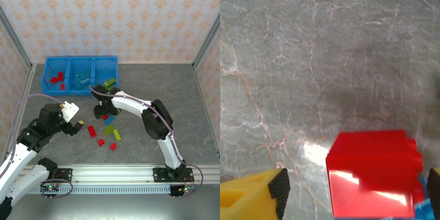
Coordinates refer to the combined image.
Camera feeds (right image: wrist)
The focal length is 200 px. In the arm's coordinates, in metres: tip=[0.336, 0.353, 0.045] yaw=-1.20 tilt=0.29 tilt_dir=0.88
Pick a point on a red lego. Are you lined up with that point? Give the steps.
Red lego: at (370, 167)
Going straight down, the gripper lands at: (357, 177)
Error right in the image ≈ 0.006 m
Error up in the image ≈ 0.007 m
Image right, in the arm's axes = (cos(yaw), sin(yaw)) = (cos(-1.20), sin(-1.20)) = (0.362, -0.932)
Image up, in the arm's axes = (-sin(yaw), cos(yaw)) = (0.932, 0.362)
Move = error right × image right + error up × image up = 0.006 × (0.362, -0.932) + 0.007 × (0.932, 0.362) = (0.009, -0.003) m
Goal = tip + move = (0.336, 0.353) + (0.009, -0.003) = (0.345, 0.350) m
Length of the move = √(0.009² + (-0.003)²) = 0.009 m
Lined up (within 0.02 m)? 0.009 < 0.02, so yes
